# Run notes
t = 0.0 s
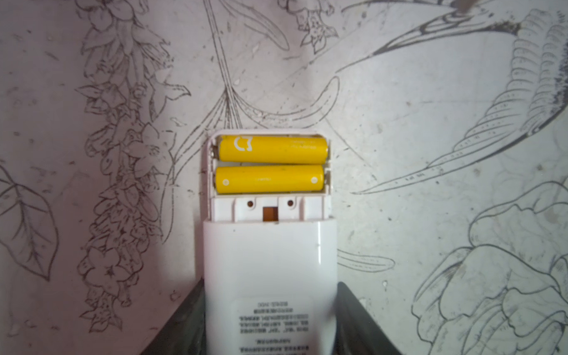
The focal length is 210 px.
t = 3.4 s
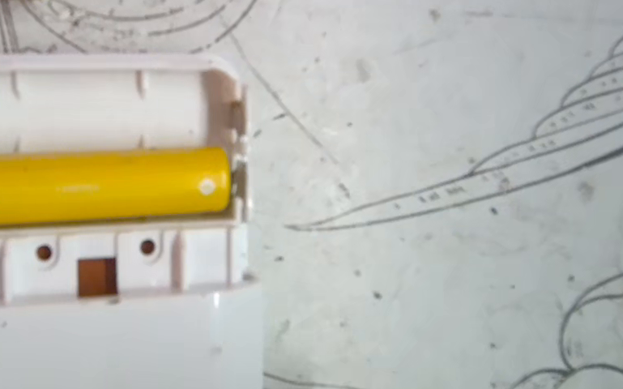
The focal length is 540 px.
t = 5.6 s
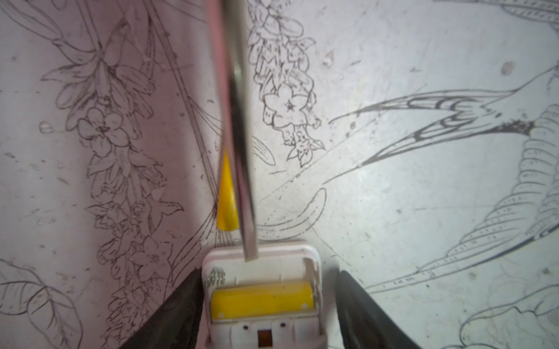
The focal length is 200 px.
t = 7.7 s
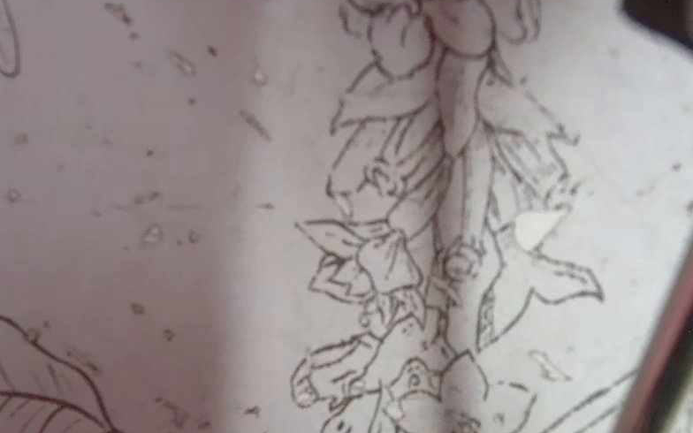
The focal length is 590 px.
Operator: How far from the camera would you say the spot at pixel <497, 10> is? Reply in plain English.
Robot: The camera is 9.1 centimetres from the spot at pixel <497, 10>.
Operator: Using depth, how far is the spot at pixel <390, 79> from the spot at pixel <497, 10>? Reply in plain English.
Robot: Close to 1.8 centimetres.
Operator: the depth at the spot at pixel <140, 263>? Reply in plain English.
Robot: It's roughly 10.2 centimetres from the lens.
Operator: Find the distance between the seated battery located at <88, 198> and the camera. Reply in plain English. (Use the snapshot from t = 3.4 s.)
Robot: That's 7.9 centimetres.
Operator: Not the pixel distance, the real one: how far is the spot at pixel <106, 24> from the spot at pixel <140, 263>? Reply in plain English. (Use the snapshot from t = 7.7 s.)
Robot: Straight line: 3.5 centimetres.
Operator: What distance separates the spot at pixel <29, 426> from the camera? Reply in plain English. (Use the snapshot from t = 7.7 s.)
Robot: Roughly 10.6 centimetres.
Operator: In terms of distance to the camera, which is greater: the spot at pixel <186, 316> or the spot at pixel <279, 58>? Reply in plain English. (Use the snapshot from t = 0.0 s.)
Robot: The spot at pixel <279, 58> is more distant.
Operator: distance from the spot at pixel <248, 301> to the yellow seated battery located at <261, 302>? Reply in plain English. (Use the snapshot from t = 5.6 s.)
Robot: Just about 0.5 centimetres.
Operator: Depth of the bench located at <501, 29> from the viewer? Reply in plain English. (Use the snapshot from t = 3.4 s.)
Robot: Around 12.3 centimetres.
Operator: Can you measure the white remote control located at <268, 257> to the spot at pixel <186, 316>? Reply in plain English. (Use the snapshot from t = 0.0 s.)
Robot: Roughly 3.3 centimetres in a straight line.
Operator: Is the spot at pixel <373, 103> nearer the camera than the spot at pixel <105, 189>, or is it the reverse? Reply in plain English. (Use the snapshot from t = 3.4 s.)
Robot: It looks like the spot at pixel <105, 189> is nearer.
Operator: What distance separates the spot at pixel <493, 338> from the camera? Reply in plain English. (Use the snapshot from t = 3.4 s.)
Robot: Estimated at 12.9 centimetres.
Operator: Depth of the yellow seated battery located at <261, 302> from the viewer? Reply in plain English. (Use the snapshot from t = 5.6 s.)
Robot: Close to 8.3 centimetres.
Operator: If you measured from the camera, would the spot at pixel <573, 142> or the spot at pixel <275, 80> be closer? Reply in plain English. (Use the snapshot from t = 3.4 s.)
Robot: That's the spot at pixel <275, 80>.
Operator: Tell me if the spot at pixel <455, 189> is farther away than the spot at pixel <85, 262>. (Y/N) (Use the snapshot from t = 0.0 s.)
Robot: Y
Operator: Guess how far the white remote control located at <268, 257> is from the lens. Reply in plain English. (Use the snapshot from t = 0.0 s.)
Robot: The camera is 7.9 centimetres from the white remote control located at <268, 257>.
